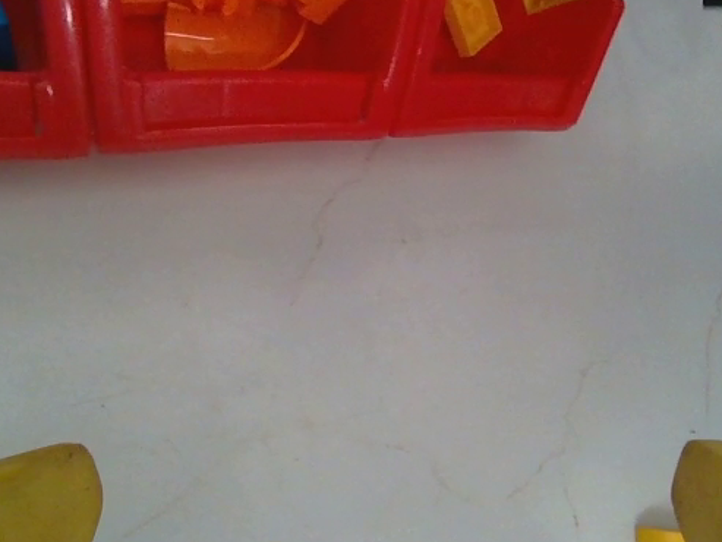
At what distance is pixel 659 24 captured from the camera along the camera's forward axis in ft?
1.41

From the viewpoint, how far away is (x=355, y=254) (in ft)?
0.87

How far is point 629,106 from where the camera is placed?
0.39 m

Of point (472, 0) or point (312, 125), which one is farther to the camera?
point (472, 0)

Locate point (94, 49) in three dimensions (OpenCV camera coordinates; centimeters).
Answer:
(-8.2, -6.8, 17.5)

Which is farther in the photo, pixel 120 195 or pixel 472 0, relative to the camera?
pixel 472 0

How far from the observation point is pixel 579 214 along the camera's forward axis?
339 mm

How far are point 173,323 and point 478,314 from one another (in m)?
0.15

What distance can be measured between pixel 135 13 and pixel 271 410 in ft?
0.56

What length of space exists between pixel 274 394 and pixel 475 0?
23.1 cm

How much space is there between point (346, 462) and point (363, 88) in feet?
0.51

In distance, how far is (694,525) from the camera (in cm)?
8.8

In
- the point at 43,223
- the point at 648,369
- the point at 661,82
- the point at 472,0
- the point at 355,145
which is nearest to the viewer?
the point at 43,223

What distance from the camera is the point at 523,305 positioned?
304 mm

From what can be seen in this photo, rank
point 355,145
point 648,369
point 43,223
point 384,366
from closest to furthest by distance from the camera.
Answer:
point 43,223
point 384,366
point 355,145
point 648,369

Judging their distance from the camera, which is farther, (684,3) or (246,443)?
(684,3)

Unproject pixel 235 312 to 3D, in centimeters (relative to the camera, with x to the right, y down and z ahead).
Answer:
(-5.1, 1.7, 23.5)

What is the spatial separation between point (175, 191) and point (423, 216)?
0.12 meters

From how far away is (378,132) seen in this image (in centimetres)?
24.8

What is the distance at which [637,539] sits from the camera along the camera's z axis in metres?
0.30

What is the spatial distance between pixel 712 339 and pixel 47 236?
382 millimetres

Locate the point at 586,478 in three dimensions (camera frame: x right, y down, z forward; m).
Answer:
(0.117, 0.107, 0.296)

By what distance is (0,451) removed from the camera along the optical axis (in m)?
0.19
